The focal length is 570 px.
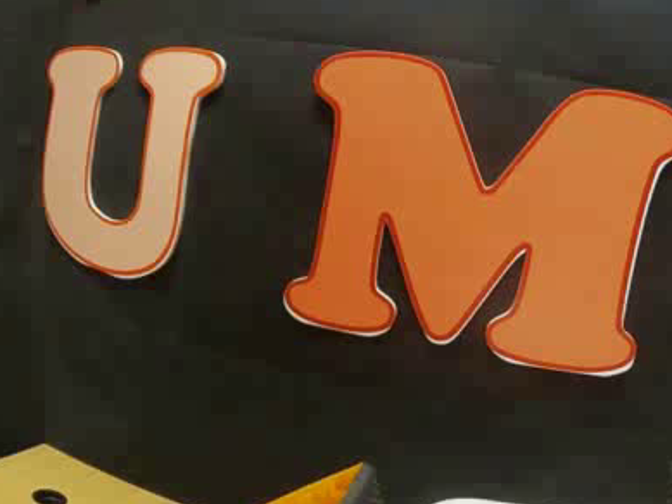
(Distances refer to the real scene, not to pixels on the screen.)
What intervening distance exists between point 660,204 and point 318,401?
399 millimetres

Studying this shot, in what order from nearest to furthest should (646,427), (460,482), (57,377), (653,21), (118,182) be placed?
(653,21) → (646,427) → (460,482) → (118,182) → (57,377)

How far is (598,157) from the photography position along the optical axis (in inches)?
16.45

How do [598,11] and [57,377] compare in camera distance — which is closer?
[598,11]

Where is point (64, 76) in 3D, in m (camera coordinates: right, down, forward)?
(-0.360, -0.232, 0.606)

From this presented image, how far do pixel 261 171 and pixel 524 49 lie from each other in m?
0.27

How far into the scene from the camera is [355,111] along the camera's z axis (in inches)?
18.96

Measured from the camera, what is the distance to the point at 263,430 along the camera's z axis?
1.965 feet

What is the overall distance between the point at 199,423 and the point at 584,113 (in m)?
0.57

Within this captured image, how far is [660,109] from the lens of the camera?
0.40 meters

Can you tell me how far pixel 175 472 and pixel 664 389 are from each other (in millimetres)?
609

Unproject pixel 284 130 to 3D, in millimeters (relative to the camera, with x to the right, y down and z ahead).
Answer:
(-53, -127, 512)

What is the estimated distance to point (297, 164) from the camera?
51.2 cm

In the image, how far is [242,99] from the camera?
52.4 centimetres

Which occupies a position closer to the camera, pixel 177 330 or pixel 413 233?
pixel 413 233

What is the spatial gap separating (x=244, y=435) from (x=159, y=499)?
246mm

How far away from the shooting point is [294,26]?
0.50m

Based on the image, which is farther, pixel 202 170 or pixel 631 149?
pixel 202 170

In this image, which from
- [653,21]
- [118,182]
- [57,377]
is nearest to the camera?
[653,21]

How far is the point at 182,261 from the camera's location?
1.903 ft

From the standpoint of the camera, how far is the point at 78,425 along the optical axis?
721 millimetres

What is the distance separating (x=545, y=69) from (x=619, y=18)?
9.0 centimetres

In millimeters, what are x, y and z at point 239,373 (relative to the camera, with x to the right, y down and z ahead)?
(-111, 146, 588)
